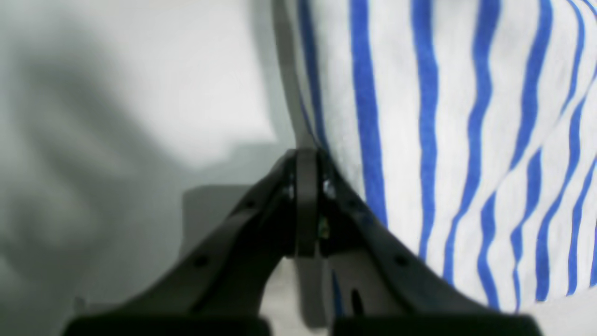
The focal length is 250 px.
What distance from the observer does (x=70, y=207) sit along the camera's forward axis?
0.384ft

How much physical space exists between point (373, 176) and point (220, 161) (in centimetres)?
7.0

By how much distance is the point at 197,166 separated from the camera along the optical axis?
11.5cm

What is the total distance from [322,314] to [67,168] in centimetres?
14.3

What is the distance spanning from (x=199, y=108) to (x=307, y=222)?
0.068 m

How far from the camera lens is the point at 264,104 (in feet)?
0.369

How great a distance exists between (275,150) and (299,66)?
0.124ft

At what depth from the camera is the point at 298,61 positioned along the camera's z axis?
10.9 cm

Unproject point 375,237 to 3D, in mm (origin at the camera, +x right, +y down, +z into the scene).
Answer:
(20, 19, 70)

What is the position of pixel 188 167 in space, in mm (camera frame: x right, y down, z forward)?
(-52, -1, 115)

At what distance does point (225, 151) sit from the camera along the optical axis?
114mm

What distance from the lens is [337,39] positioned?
0.104 m

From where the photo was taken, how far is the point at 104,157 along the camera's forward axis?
11.3 cm

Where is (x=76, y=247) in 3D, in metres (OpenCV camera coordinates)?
(-0.109, 0.037, 0.120)

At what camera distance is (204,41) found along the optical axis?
107 millimetres

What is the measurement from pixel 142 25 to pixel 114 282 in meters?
0.119

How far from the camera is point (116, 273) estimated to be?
0.399 ft
